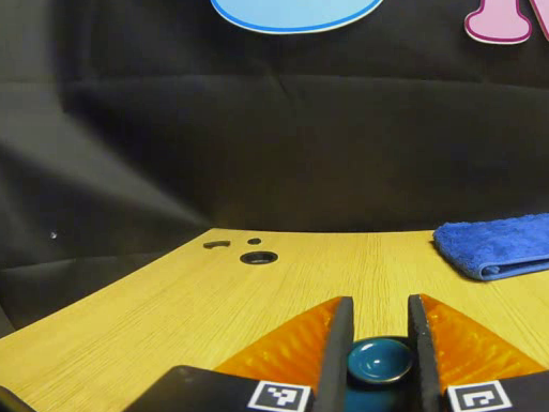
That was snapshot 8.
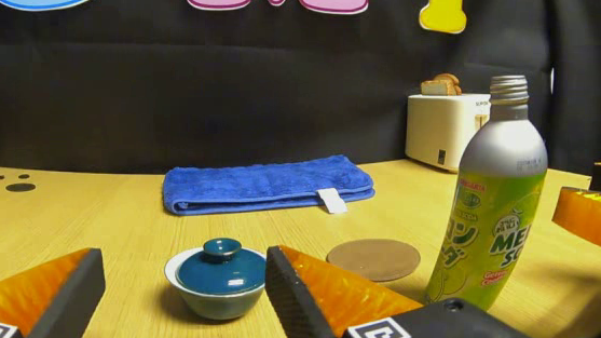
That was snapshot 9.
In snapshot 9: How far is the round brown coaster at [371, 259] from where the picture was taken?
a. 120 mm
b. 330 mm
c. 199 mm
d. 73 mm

b. 330 mm

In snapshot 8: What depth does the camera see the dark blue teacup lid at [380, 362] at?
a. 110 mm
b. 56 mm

a. 110 mm

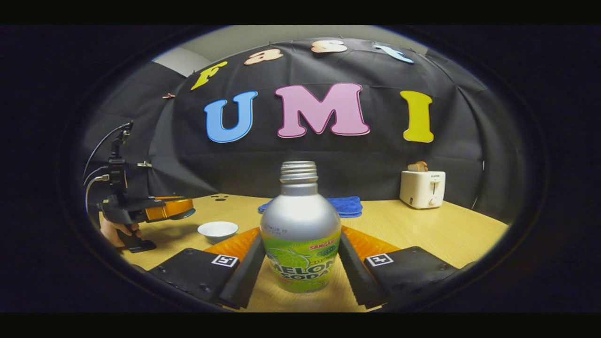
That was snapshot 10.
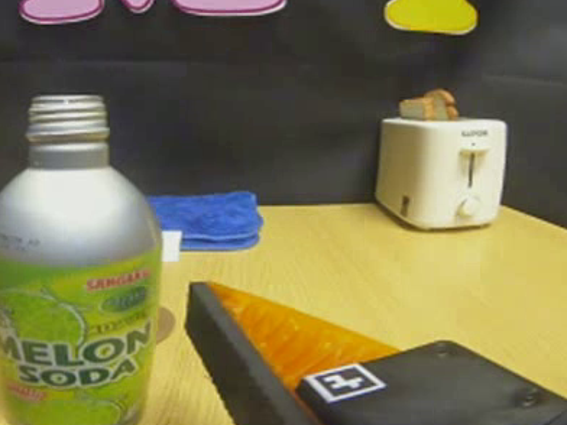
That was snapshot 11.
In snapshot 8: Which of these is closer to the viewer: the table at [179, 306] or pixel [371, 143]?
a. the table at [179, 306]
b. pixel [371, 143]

a. the table at [179, 306]

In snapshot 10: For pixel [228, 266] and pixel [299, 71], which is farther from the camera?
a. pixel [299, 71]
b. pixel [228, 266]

a. pixel [299, 71]

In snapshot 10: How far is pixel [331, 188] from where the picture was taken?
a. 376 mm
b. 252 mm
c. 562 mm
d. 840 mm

c. 562 mm

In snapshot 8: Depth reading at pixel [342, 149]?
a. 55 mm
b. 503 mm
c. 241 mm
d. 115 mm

b. 503 mm

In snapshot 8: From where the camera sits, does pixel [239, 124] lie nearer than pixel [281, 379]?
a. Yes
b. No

b. No

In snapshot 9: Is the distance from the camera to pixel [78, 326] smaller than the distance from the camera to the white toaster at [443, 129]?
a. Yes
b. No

a. Yes

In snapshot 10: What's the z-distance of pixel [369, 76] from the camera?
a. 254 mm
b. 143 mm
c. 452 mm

c. 452 mm

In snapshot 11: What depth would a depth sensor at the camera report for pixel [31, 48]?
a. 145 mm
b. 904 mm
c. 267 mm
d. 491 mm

d. 491 mm

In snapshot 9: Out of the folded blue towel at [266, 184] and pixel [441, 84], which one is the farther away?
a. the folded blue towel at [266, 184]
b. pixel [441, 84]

b. pixel [441, 84]

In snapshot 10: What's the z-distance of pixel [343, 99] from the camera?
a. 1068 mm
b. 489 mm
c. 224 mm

b. 489 mm

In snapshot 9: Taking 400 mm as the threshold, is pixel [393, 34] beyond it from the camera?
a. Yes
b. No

a. Yes

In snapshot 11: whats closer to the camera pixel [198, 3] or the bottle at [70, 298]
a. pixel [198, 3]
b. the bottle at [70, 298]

b. the bottle at [70, 298]

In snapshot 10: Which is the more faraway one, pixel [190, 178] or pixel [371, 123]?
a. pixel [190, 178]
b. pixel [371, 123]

a. pixel [190, 178]

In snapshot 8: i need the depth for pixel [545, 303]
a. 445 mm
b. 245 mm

b. 245 mm

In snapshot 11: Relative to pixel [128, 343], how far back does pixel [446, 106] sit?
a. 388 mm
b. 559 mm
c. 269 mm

a. 388 mm

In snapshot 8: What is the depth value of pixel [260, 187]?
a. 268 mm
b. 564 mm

b. 564 mm

